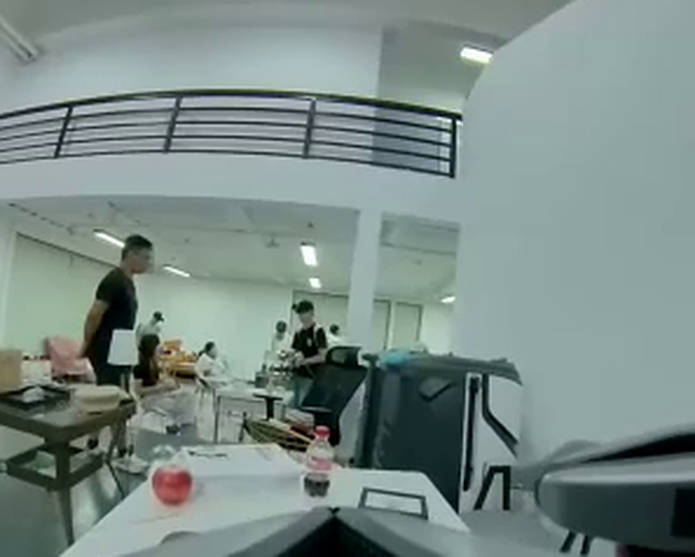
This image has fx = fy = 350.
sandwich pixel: Not in frame
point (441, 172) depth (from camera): 3.59 m
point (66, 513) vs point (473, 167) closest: Point (66, 513)
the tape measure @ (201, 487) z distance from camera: Can't see any tape measure
